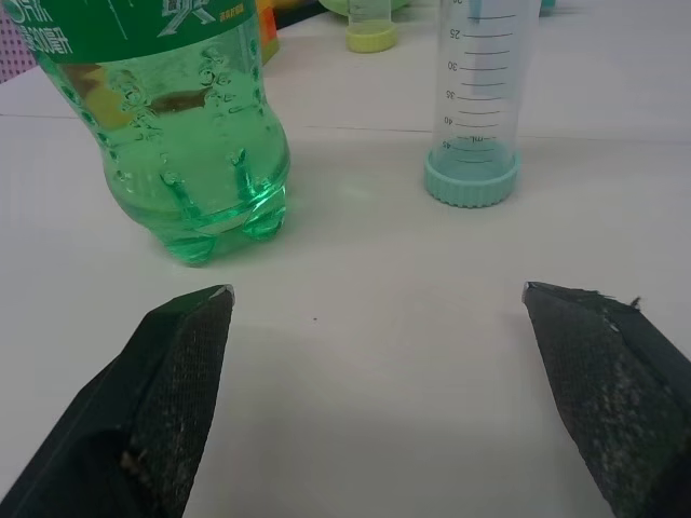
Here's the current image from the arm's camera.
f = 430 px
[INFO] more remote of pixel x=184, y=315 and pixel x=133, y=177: Pixel x=133, y=177
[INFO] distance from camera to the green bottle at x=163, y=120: 12.9cm
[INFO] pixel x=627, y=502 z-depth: 6.4cm
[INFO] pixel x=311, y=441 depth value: 10.1cm
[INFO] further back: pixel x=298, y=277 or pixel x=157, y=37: Pixel x=298, y=277
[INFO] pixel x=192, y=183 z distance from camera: 14.1cm
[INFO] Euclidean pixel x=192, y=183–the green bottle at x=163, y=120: 2.2cm
